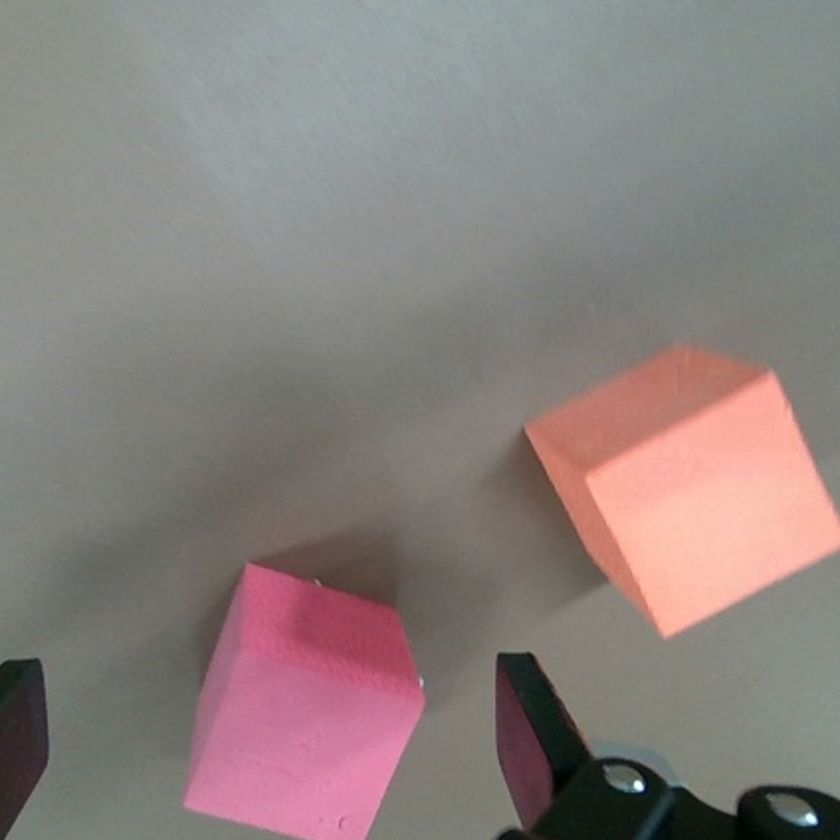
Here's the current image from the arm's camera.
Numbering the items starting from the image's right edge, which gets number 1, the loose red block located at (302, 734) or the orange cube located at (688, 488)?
the orange cube
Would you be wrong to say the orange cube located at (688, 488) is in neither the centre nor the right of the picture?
yes
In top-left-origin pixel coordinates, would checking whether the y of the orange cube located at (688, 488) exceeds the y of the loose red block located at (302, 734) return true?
no
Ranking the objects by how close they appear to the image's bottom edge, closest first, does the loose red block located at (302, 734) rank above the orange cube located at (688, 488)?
yes
